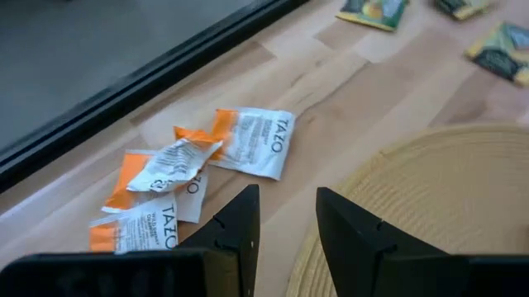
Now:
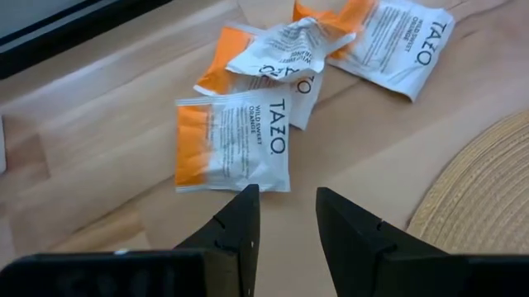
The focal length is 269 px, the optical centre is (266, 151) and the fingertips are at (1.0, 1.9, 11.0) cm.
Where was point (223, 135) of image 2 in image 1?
[128, 244]
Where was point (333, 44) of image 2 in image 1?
[206, 152]
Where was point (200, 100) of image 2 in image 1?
[107, 218]
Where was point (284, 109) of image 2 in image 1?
[173, 211]
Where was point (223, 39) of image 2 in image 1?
[125, 164]
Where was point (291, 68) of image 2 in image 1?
[171, 179]
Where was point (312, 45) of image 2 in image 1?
[190, 157]
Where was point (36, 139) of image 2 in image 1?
out of view
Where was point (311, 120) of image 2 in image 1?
[202, 213]
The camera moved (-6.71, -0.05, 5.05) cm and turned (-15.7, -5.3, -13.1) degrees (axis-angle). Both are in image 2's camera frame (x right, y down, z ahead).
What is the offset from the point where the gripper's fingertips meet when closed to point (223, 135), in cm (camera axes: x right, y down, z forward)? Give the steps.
Match in image 1: (128, 244)
Lens distortion: small
Corrected for the turn = (128, 244) rotated by (15.7, 5.3, 13.1) degrees = (155, 137)
Disparity in x = 155 - 223 = -68 px
Pixels from centre = 155 - 266 = -111 px
Depth = (focal length * move right - pixels from centre * move ahead) / disparity = (269 * (-6.71) - (-111) * 5.05) / (-68) = (-1804.99 - (-560.55)) / (-68) = -1244.44 / (-68) = 18.3 cm
Right of the camera = (x - centre x) * depth / focal length = (223 - 266) * 18.3 / 269 = -2.9 cm
Down from the camera = (y - centre y) * depth / focal length = (135 - 151) * 18.3 / 269 = -1.1 cm
Offset = (right, down, depth) - fingertips = (-2.9, -1.1, 18.3) - (1.0, 1.9, 11.0) = (-3.9, -3.0, 7.3) cm
Would the fingertips close on that exact spot? no
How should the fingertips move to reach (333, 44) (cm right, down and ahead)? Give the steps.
Match in image 1: (206, 152)
Lens distortion: small
Corrected for the turn = (206, 152) rotated by (15.7, 5.3, 13.1) degrees = (240, 66)
Disparity in x = 240 - 333 = -93 px
Pixels from centre = 240 - 266 = -26 px
Depth = (focal length * move right - pixels from centre * move ahead) / disparity = (269 * (-6.71) - (-26) * 5.05) / (-93) = (-1804.99 - (-131.3)) / (-93) = -1673.69 / (-93) = 18.0 cm
Right of the camera = (x - centre x) * depth / focal length = (333 - 266) * 18.0 / 269 = 4.5 cm
Down from the camera = (y - centre y) * depth / focal length = (44 - 151) * 18.0 / 269 = -7.2 cm
Offset = (right, down, depth) - fingertips = (4.5, -7.2, 18.0) - (1.0, 1.9, 11.0) = (3.5, -9.1, 7.0) cm
Would the fingertips close on that exact spot? no
